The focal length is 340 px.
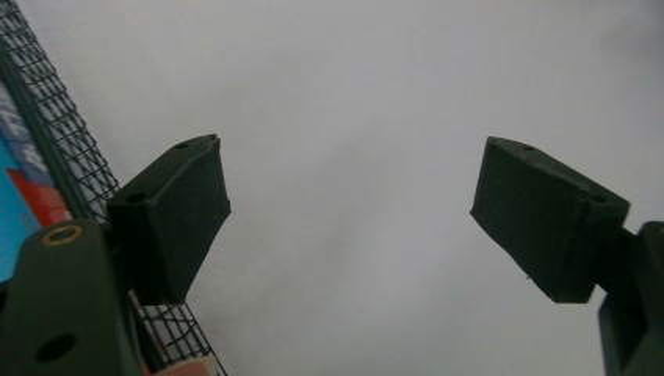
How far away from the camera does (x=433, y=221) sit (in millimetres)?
187

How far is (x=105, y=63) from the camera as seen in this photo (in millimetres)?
191

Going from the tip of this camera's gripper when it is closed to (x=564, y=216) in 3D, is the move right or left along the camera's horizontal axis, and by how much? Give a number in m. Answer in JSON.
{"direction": "right", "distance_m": 0.047}

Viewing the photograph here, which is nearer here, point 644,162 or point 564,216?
point 564,216

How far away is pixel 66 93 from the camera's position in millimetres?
180

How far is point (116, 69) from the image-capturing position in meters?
0.190

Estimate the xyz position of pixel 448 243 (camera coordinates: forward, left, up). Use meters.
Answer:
(0.183, -0.063, -0.030)

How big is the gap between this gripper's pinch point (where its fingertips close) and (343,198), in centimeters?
7.6

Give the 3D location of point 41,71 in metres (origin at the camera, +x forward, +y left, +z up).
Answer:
(0.179, 0.154, 0.062)

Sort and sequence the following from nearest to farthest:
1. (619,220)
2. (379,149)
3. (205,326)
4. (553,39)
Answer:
(619,220) < (205,326) < (379,149) < (553,39)

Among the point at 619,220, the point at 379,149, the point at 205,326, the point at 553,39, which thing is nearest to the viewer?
the point at 619,220

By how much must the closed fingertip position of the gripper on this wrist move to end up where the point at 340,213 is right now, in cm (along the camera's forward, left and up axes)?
(7.2, 0.0, -1.8)

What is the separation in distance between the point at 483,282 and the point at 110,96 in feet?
0.735

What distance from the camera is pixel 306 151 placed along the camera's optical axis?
190mm

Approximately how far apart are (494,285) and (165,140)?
0.190m

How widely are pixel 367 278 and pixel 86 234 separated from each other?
0.419 ft

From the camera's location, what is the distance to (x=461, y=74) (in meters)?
0.230

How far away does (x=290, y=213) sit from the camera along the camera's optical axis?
6.92 inches

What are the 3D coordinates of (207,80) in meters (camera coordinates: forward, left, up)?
(0.197, 0.073, 0.063)

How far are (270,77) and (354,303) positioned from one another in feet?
0.451

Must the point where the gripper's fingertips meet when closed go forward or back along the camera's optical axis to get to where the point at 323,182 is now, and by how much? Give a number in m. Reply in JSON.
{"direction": "forward", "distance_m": 0.077}

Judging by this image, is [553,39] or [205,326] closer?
[205,326]

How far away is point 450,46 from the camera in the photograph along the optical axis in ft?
0.781

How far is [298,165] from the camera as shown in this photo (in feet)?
0.612

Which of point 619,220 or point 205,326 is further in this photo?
point 205,326

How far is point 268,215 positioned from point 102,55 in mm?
135

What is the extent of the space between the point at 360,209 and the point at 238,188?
0.065m
